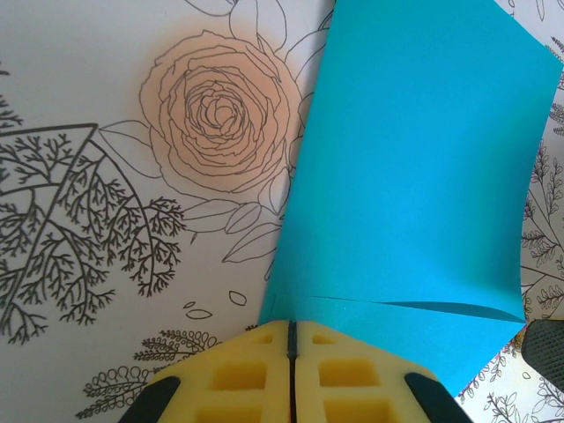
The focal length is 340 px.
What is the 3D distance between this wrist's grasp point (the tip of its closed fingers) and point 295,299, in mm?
10

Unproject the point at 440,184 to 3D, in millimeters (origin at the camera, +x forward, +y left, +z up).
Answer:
(113, -51, 9)

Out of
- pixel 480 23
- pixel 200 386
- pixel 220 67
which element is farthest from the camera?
pixel 480 23

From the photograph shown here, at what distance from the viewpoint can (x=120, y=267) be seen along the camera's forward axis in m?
0.08

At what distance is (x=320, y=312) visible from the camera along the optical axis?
9.9 cm

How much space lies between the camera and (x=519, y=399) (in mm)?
139

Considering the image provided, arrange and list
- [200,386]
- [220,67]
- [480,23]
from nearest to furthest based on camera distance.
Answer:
1. [200,386]
2. [220,67]
3. [480,23]

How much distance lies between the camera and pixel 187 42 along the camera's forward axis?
0.264 ft

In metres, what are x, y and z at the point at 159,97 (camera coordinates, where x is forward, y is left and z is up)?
(0.079, 0.029, 0.026)

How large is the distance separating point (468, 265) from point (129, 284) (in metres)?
0.11

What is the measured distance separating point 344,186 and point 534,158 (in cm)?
8.9

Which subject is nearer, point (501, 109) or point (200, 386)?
point (200, 386)

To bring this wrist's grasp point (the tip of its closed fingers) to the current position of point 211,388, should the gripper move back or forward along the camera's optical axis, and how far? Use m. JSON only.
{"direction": "back", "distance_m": 0.030}

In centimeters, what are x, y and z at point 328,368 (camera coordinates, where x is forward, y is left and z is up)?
(7.1, -0.9, -3.3)

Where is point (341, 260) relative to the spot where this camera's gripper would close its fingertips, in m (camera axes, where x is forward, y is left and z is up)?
(0.006, -0.015, 0.020)

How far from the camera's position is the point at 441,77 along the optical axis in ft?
0.36

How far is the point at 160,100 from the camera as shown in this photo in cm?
7.9

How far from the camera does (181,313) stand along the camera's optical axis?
0.08 m

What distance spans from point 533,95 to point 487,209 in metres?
0.05

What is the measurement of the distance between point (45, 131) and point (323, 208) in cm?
6.8

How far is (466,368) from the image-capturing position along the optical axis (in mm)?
125

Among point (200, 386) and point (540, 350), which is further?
point (540, 350)

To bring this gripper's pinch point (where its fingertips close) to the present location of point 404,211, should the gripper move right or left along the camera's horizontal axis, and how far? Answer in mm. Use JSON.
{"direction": "right", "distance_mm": 36}

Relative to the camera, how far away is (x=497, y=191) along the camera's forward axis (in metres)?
0.12

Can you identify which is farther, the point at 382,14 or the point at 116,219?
the point at 382,14

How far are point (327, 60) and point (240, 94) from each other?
2.7cm

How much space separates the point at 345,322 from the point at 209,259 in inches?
1.80
